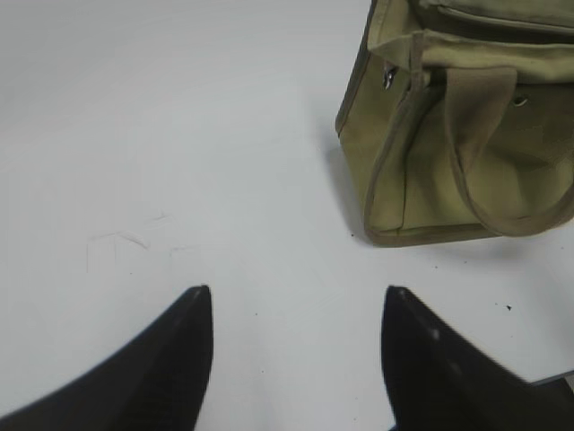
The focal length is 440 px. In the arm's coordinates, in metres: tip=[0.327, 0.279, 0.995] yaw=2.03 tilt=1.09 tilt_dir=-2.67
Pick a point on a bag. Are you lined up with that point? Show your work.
Bag: pixel (421, 180)
Spot straight below the gripper: below the picture
Error right in the picture ~ 0.099 m
Error up in the picture ~ 0.193 m
Picture right, in the arm's axes = (cos(yaw), sin(yaw)) = (cos(2.03), sin(2.03)) = (-0.443, 0.896)
Picture up, in the arm's axes = (-sin(yaw), cos(yaw)) = (-0.896, -0.443)
Move = error right * picture right + error up * picture up = 0.099 * (-0.443, 0.896) + 0.193 * (-0.896, -0.443) = (-0.217, 0.003) m
Target = tip + move = (0.327, 0.279) + (-0.217, 0.003) = (0.110, 0.282) m
Length of the move = sqrt((-0.217)**2 + 0.003**2) = 0.217 m
Lined up (within 0.02 m)? 0.217 >= 0.02, so no
